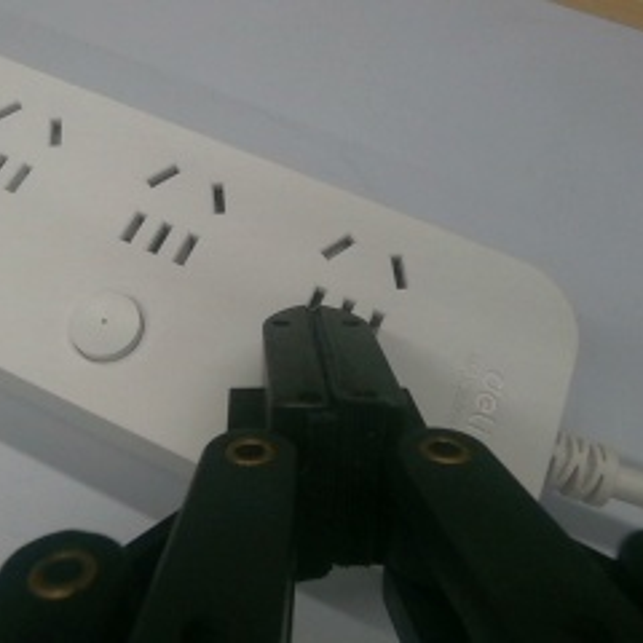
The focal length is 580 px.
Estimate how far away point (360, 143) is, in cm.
17.2
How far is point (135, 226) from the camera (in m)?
0.125
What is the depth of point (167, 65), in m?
0.181
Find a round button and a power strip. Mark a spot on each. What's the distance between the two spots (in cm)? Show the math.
Round button: pixel (105, 328), depth ~ 11.3 cm
Power strip: pixel (60, 237), depth ~ 12.1 cm
Difference in the image plane ~ 2.2 cm
Depth difference = 12.1 - 11.3 = 0.8 cm
Straight-line distance = sqrt(difference in the image plane**2 + depth difference**2) = sqrt(2.2**2 + 0.8**2) = 2.3 cm
